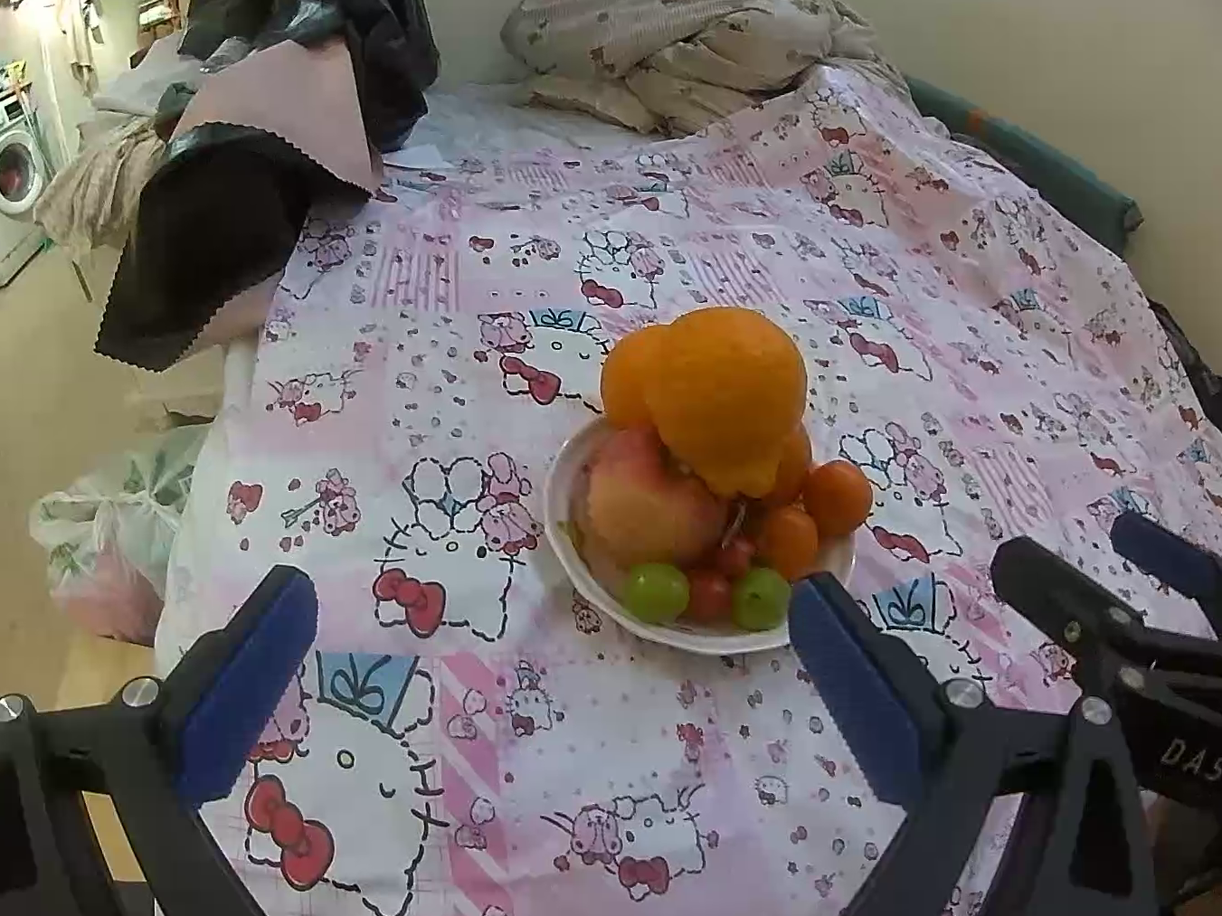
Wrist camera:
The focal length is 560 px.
The white bowl near (728,637) stays where it is. Does the plastic bag near (113,539) need to be moved left or right to reach it?
Answer: right
Going by the image alone, is the plastic bag near (113,539) on the right or the left of the apple?
Answer: left
Does the large bumpy orange near (728,390) have a width below 4.4 centimetres? (Y/N)
Answer: N
In this photo, with respect to the plastic bag near (113,539), does the large bumpy orange near (728,390) appear left or right?
Answer: right
To place the large bumpy orange near (728,390) at the white bowl near (728,637), would a person move it down or up in the picture?
Answer: down
To reach the white bowl near (728,637) in this image, which way should the apple go vertically?
Answer: down
